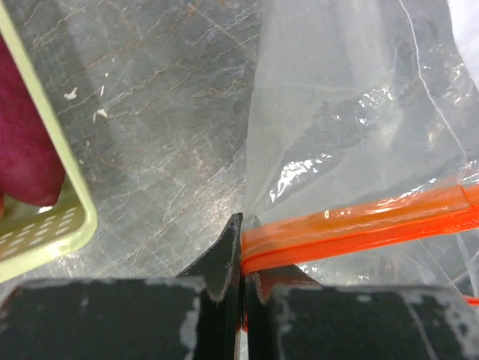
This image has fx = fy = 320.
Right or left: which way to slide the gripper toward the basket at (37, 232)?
left

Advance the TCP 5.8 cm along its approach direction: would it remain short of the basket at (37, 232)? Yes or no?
no

